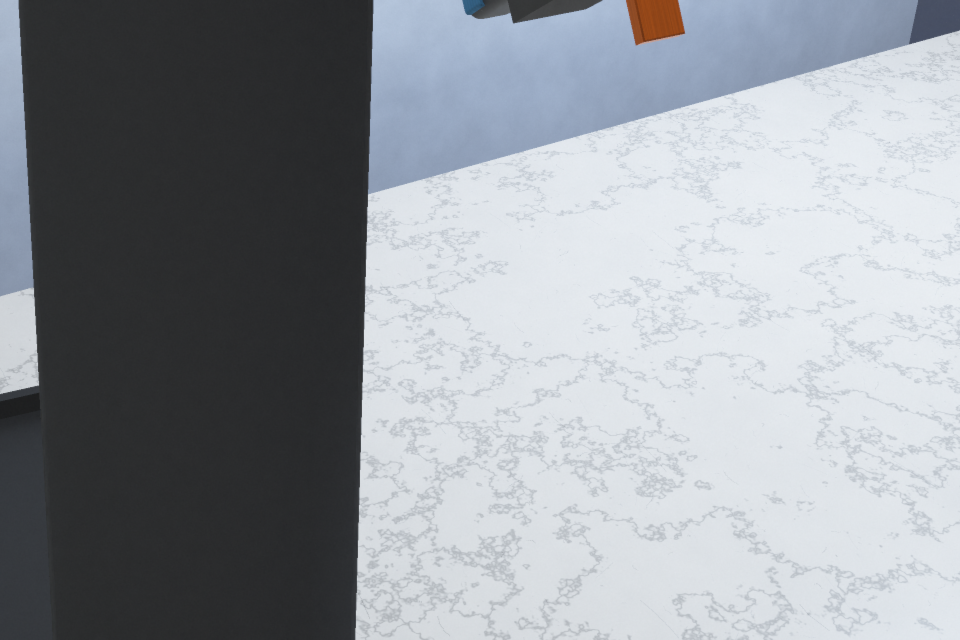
Pixel (333, 384) or pixel (44, 607), farther from camera?
pixel (44, 607)
For this image, determine the depth of pixel (34, 576). Measure in centimeters.
54.4
Has pixel (29, 462) got more than 30 cm of space between it and the camera? Reply YES or NO.
YES
What's the as-the-crow-flies distance from pixel (44, 607) to pixel (333, 384), in centimeters?
39.3
need distance pixel (34, 576) to pixel (832, 109)
Measure in centimeters.
84.9
Can you tell me whether pixel (432, 42) or pixel (496, 422) is closer to the camera?
pixel (496, 422)
Checking: how far is pixel (832, 109) from my camera right now, in centimeters?
110.3
